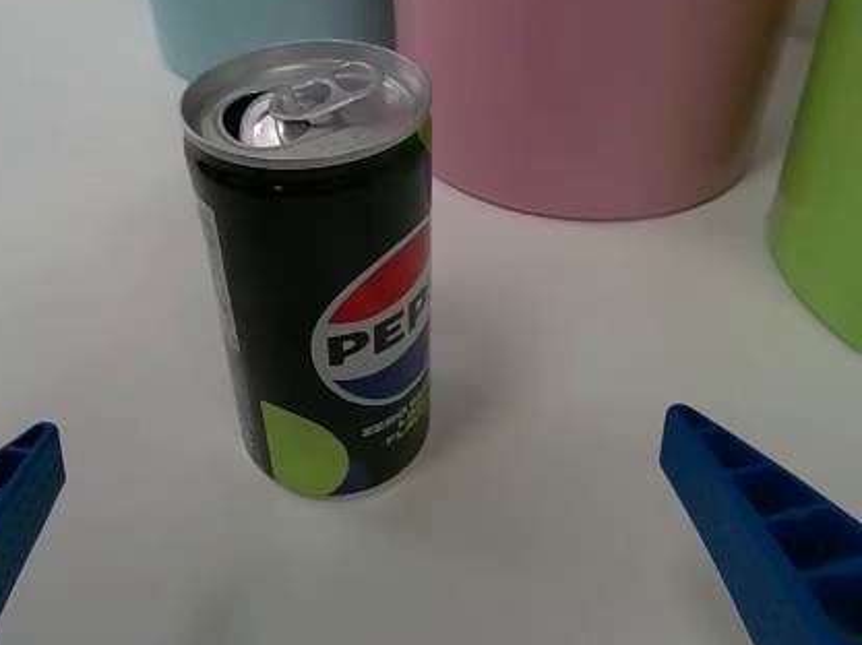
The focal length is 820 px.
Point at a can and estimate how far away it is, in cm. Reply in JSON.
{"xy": [309, 267], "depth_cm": 15.8}
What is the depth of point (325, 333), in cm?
16.7
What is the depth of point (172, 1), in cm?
37.4
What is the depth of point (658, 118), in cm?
26.9
